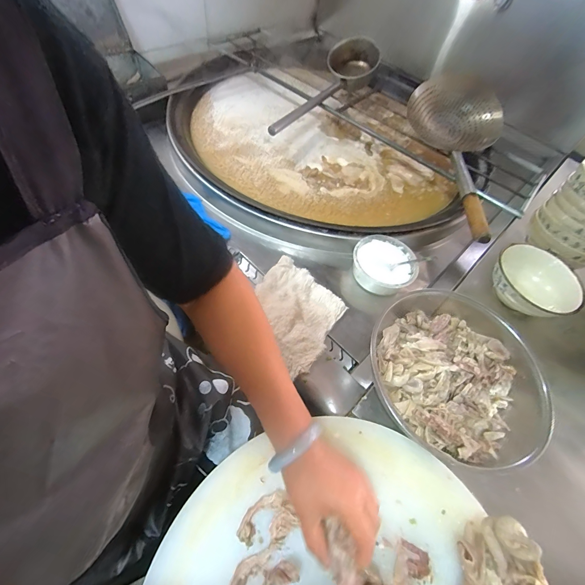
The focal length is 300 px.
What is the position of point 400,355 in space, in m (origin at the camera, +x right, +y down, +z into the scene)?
(0.174, 0.101, 0.481)

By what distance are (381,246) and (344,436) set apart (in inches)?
15.55

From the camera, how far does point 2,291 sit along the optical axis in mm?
129

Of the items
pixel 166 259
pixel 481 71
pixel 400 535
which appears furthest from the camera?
pixel 481 71

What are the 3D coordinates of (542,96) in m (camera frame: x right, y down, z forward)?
(0.471, -0.370, 0.562)

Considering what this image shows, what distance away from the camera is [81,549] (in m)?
0.223

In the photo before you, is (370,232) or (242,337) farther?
(370,232)

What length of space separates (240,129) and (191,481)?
82.5 centimetres

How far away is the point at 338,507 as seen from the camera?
0.962ft

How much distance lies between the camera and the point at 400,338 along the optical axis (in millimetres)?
527

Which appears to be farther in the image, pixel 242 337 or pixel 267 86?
pixel 267 86

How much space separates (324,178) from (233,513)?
72.5 cm

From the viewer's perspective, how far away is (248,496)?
0.377 meters

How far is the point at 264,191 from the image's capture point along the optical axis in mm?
759

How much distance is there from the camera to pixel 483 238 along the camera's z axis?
0.560 metres

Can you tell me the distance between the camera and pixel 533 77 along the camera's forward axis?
0.539 metres

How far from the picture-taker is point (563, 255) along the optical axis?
0.514 m

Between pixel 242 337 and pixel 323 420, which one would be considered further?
pixel 323 420

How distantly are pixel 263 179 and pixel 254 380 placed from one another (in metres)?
0.595

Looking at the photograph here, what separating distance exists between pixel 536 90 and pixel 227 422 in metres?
0.812

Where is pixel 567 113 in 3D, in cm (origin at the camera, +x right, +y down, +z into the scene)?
(51.4, -33.5, 55.7)

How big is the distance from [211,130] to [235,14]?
290 mm

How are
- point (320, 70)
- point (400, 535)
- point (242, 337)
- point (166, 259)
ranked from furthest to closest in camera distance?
point (320, 70) > point (400, 535) > point (242, 337) > point (166, 259)
